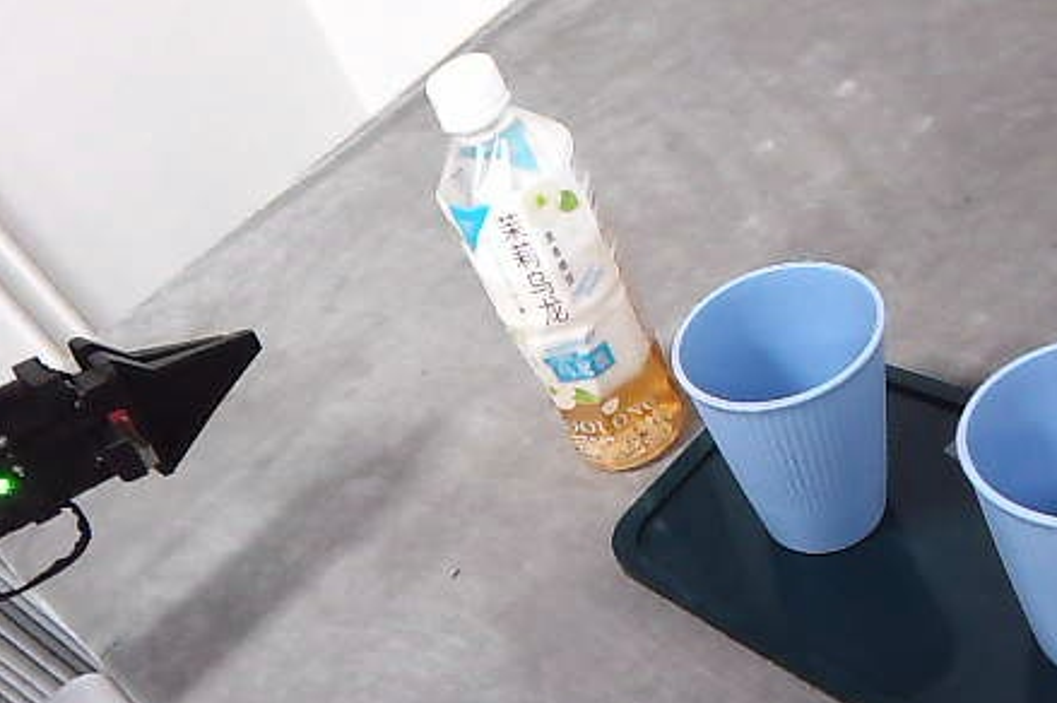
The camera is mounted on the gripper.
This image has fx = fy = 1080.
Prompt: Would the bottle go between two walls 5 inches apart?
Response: yes

